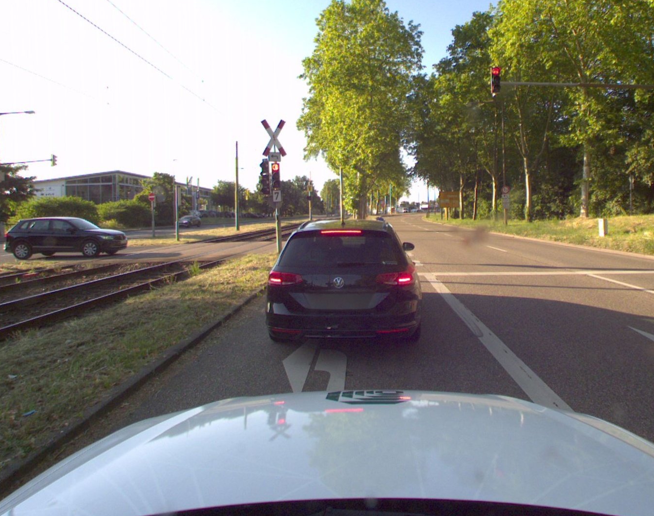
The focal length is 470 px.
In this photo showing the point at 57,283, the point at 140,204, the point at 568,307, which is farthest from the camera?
the point at 140,204

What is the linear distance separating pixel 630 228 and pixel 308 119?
42199 millimetres

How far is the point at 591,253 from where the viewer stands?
16.3 metres

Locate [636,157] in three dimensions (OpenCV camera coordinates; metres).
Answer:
(18.36, -5.85, 26.33)

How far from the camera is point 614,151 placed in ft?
109

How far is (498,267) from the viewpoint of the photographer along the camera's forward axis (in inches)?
501

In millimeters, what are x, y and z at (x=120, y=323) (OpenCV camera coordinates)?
(-2623, 802, 6425)

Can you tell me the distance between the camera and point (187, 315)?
22.5 ft

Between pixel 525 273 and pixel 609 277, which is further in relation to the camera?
pixel 525 273

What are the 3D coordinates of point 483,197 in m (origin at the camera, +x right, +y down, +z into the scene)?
(24.88, -9.50, 72.39)

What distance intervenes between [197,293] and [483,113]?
4395 centimetres

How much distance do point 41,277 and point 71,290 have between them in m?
4.33

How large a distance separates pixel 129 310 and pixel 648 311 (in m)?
7.79

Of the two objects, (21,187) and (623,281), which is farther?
(21,187)

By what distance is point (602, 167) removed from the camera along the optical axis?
34.7 meters

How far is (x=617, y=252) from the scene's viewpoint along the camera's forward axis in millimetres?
16695

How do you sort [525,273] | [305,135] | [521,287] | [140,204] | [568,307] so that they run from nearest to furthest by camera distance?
[568,307] < [521,287] < [525,273] < [305,135] < [140,204]

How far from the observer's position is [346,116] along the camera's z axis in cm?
3402

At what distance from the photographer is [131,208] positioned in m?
64.1

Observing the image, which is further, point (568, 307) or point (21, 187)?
point (21, 187)

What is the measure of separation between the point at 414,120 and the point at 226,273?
1271 inches

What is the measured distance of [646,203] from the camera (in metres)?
33.0

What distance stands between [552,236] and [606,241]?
4891mm
